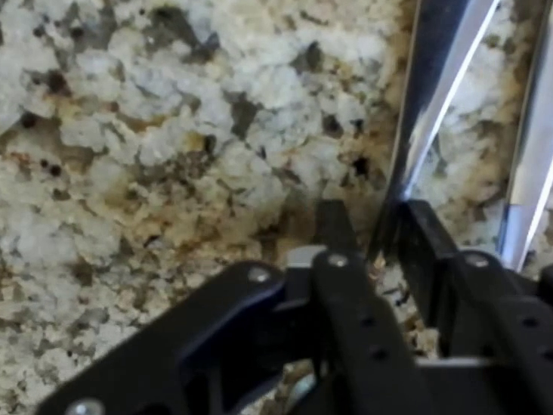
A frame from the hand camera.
how about the spot at pixel [500, 98], is it farther than 10 centimeters from the camera
Yes
is the spot at pixel [131, 73] more distant from the lens than the spot at pixel [15, 289]
No
distance camera the spot at pixel [510, 31]
A rough figure will do. Reply in plain English.
15 centimeters from the camera.
What's the depth of the spot at pixel [174, 128] in this frame? A rough figure will do. Reply in plain English.
Roughly 17 centimeters from the viewpoint.
Find the distance between the spot at pixel [4, 235] and the camera. A rough figure will do. Reply in plain English.
Approximately 18 centimeters.
